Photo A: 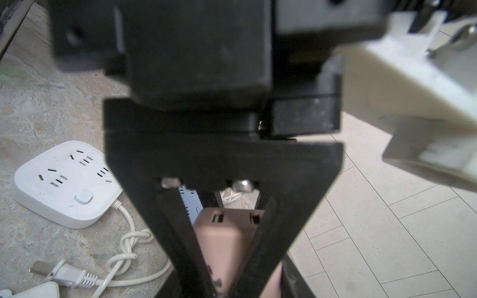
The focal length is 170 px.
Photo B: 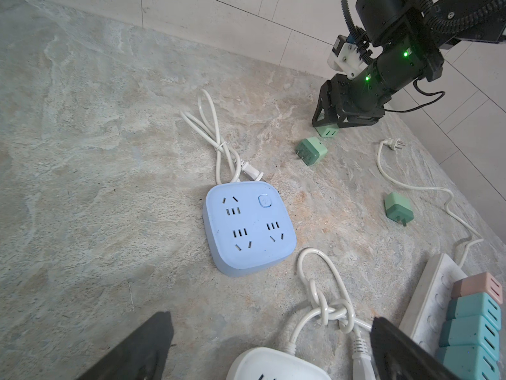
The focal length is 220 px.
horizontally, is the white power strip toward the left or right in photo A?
left

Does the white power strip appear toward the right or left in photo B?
right

